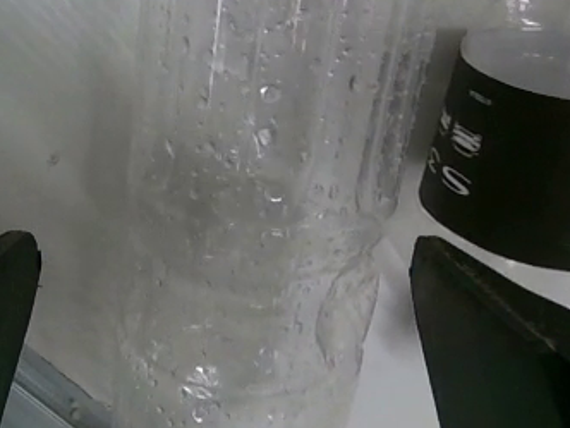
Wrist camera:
(1) How far back from the lens is pixel (170, 134)?
Solution: About 139 millimetres.
(2) what is distance between pixel (6, 169) and pixel (170, 134)
Solution: About 59 millimetres, straight-line.
(3) Camera distance of pixel (43, 301)?
Solution: Estimated at 192 millimetres.
(4) what is distance between pixel (241, 372) and pixel (191, 26)
Solution: My estimate is 85 millimetres.
(5) Given pixel (241, 372) and pixel (16, 394), return the one farther from the camera.
Solution: Pixel (16, 394) is the more distant one.
